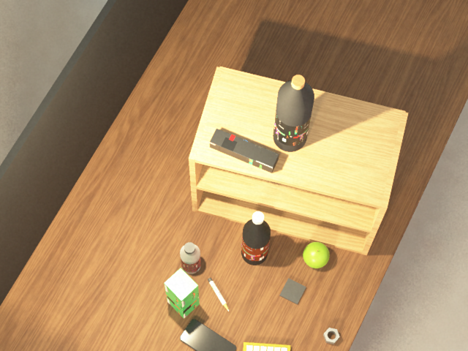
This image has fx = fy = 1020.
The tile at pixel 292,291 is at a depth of 287 cm.
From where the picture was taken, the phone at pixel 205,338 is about 281 cm away.
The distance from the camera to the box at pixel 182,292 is 268 cm.
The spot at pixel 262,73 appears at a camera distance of 314 cm.
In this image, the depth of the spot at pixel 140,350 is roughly 281 cm.
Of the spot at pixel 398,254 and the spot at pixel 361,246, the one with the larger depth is the spot at pixel 398,254.
